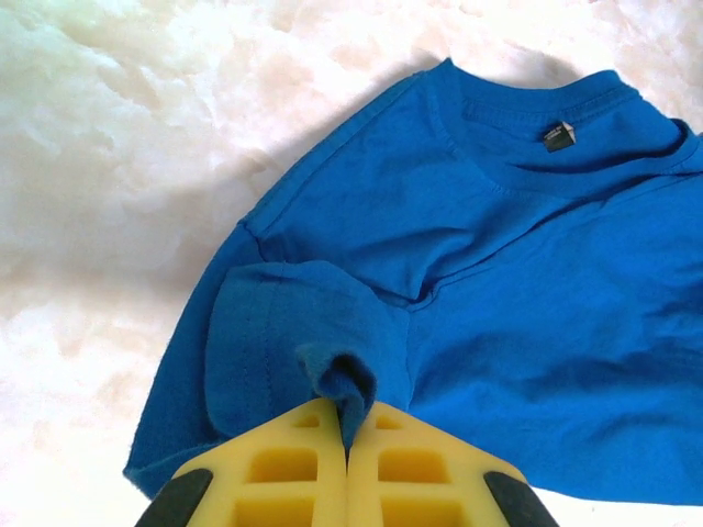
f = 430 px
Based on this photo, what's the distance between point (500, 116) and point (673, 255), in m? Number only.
0.158

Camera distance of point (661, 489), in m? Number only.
0.279

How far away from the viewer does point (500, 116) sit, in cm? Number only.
26.4

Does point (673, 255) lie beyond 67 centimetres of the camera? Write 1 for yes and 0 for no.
0

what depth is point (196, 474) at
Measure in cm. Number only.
6.3

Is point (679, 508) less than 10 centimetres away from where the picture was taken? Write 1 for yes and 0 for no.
0

